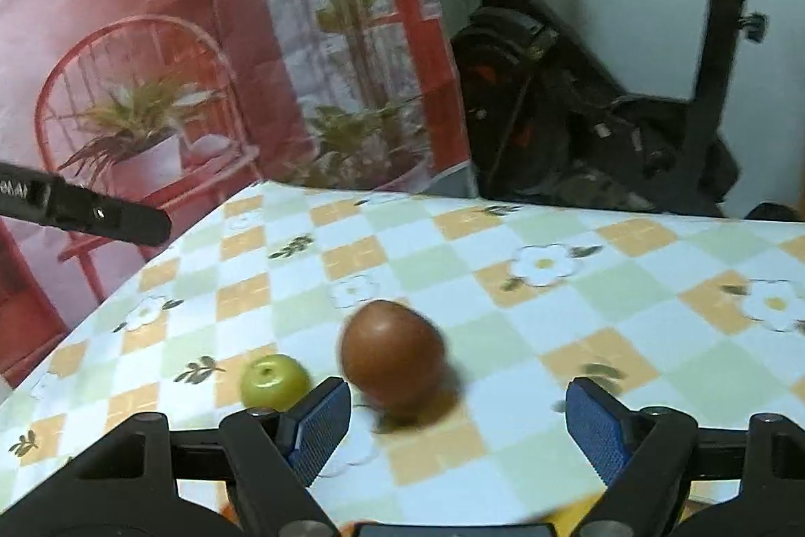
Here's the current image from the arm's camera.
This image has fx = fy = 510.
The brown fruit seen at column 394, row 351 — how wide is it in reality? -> roughly 6.3 centimetres
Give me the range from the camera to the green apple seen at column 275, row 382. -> It's roughly 28.2 centimetres from the lens.
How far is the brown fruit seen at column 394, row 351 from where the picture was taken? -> I'd say 27.0 centimetres.
